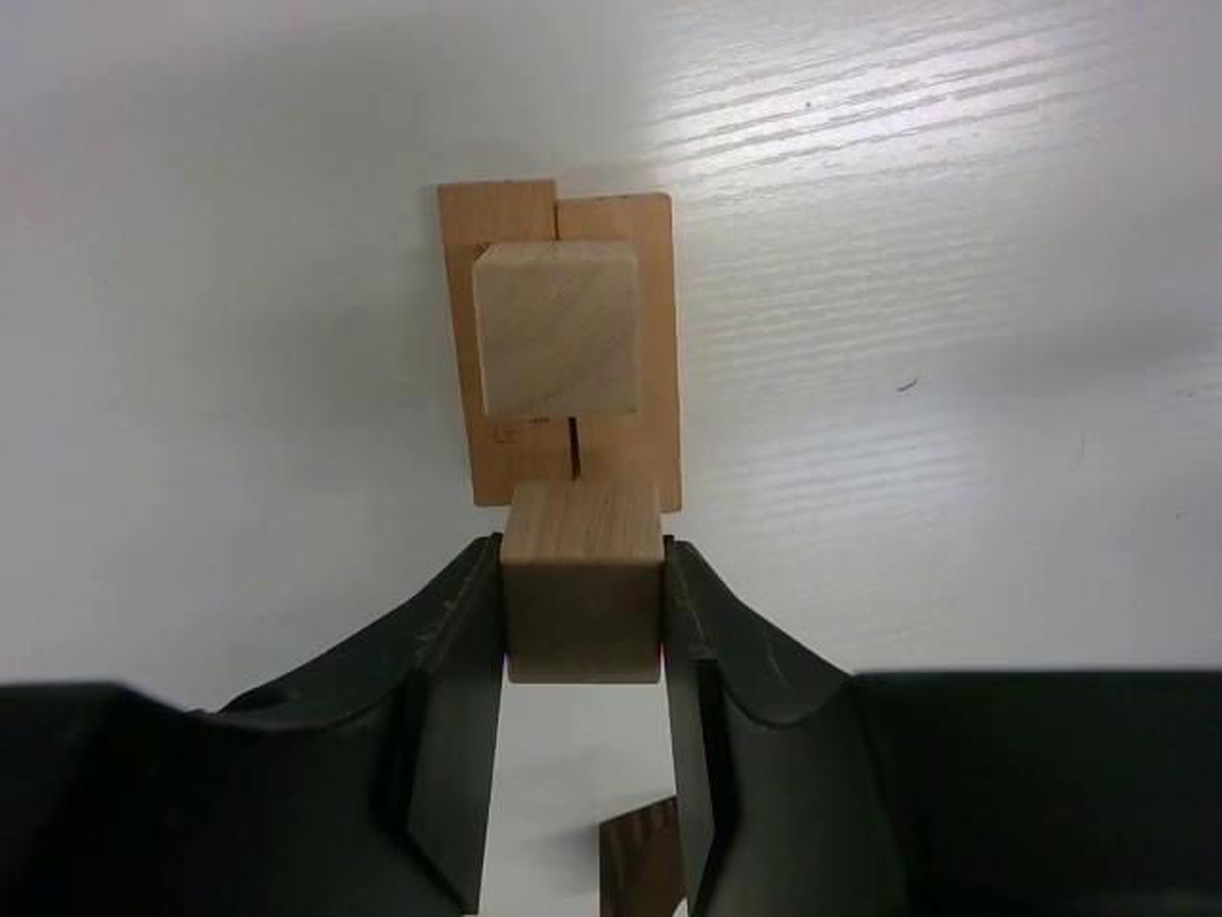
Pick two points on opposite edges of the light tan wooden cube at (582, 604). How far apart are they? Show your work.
Actual span ≈ 3.9 cm
Endpoints: (582, 480), (582, 682)
Apparent span = 682 - 480 = 202 px
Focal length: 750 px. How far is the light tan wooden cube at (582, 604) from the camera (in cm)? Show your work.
Distance = focal length * actual span / apparent span = 750 * 3.9 / 202 = 14.5 cm
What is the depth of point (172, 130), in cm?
16.3
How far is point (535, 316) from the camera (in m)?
0.130
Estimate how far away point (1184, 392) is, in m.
0.192
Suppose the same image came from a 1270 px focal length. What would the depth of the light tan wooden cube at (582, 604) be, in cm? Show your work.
Distance = focal length * actual span / apparent span = 1270 * 3.9 / 202 = 24.5 cm
